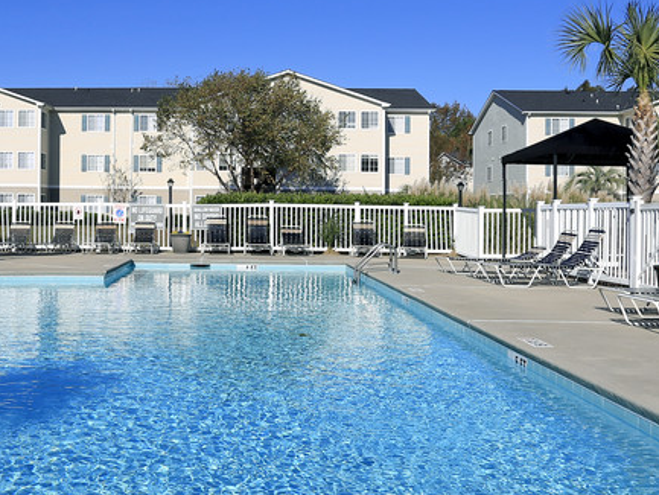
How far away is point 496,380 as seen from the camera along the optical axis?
22.8 feet

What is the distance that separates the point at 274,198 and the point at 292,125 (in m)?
9.35

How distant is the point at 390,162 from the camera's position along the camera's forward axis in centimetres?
4163

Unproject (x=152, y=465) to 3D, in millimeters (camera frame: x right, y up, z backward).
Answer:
(-963, -1170, -4596)

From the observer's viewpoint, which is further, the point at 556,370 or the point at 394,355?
the point at 394,355

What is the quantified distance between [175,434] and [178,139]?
31759 millimetres

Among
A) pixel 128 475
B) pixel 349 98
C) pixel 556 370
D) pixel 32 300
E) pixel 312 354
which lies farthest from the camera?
pixel 349 98

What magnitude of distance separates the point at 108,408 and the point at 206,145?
2950cm

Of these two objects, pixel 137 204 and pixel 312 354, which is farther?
pixel 137 204

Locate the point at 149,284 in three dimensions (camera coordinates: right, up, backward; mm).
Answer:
(-3034, -607, -14138)

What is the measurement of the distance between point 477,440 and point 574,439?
54 cm

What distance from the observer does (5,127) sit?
3832cm

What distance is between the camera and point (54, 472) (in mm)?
4363

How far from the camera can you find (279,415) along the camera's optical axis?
18.8 feet

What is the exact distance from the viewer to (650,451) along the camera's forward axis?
4.83m

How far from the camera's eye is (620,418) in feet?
17.5

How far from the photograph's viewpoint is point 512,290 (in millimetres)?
12521

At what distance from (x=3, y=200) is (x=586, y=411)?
1447 inches

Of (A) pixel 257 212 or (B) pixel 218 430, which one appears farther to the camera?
(A) pixel 257 212

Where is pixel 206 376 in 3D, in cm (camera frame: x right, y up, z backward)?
(-101, -104, -689)

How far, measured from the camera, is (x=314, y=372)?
23.7 feet

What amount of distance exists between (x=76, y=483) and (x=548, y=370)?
3.68 metres

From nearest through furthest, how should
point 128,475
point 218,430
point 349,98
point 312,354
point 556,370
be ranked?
point 128,475, point 218,430, point 556,370, point 312,354, point 349,98
